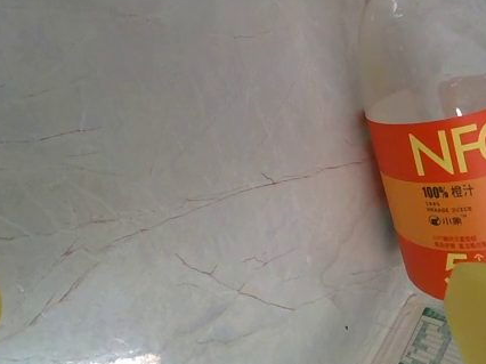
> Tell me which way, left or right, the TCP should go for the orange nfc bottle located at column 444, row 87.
Right
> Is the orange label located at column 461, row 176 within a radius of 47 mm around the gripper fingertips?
No
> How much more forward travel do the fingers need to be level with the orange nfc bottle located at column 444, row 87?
0.08 m
